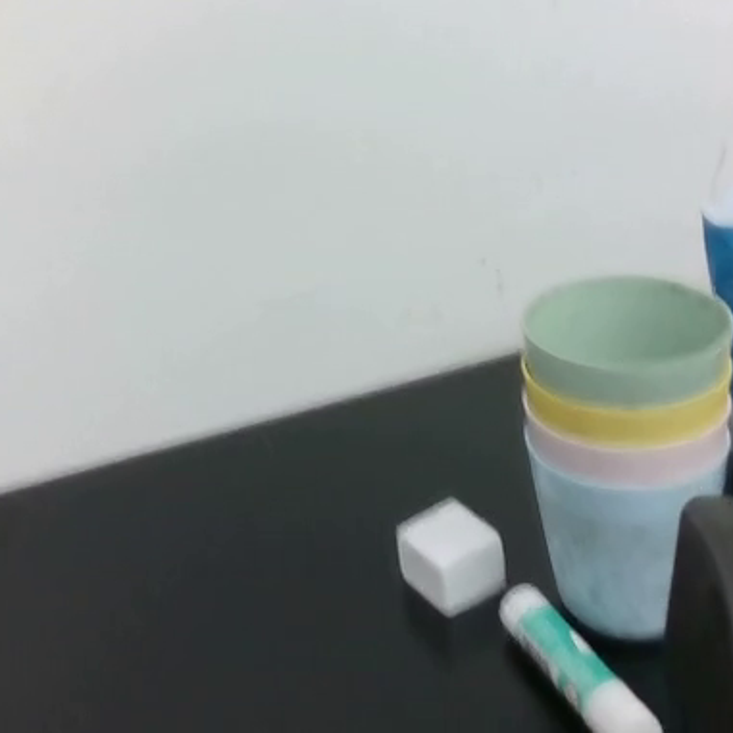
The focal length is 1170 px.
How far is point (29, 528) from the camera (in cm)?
62.3
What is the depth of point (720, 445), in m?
0.46
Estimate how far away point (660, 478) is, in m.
0.45
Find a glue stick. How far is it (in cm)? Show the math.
Position in the image: (578, 658)
Edges: (556, 688), (596, 652)
Size in pixels = √((596 - 556)² + (688 - 652)²) = 54 px
Physical size ≈ 2.1 cm
Depth = focal length × physical size / size in pixels = 1170 × 2.1 / 54 = 45.5 cm
